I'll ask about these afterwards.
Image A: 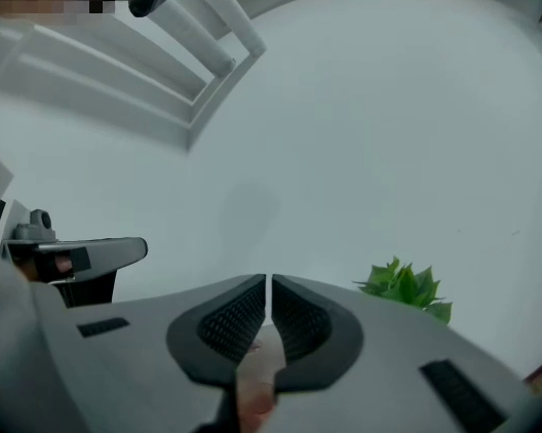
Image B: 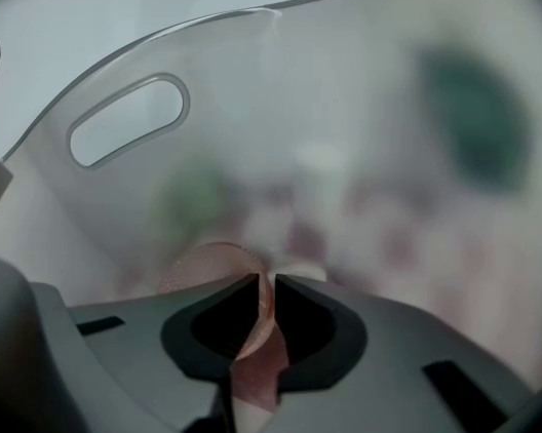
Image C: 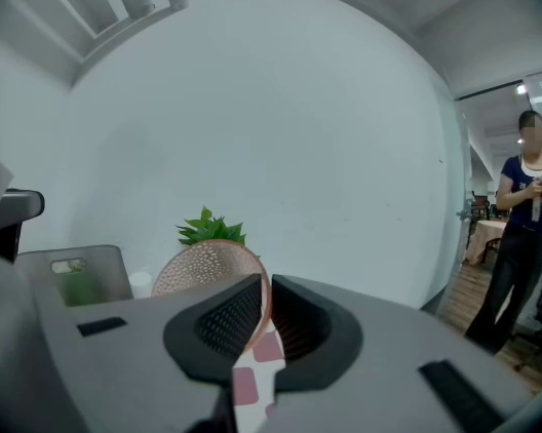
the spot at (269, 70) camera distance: 42.3 centimetres
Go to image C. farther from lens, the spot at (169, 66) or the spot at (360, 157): The spot at (360, 157)
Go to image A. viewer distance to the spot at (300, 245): 45.3 centimetres
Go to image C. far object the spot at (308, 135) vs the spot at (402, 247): The spot at (402, 247)
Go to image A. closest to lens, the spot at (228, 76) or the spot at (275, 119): The spot at (275, 119)
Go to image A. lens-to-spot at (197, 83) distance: 63.8 centimetres
